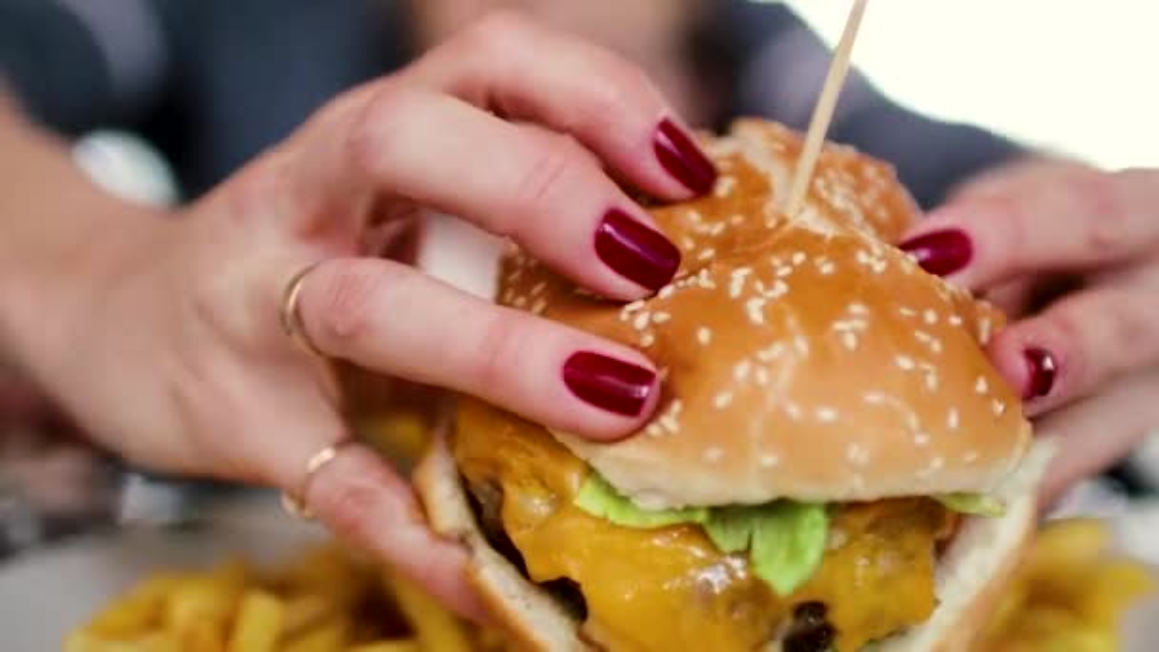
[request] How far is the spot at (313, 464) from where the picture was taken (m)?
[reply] roughly 0.413 m
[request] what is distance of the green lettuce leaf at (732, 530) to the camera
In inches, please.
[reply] roughly 13.8 in
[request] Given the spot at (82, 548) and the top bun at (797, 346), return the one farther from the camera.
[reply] the spot at (82, 548)
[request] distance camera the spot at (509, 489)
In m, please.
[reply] roughly 0.359 m
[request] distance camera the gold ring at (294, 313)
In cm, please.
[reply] roughly 38.7 cm
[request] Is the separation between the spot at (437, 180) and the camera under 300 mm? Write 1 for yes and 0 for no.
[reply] 0
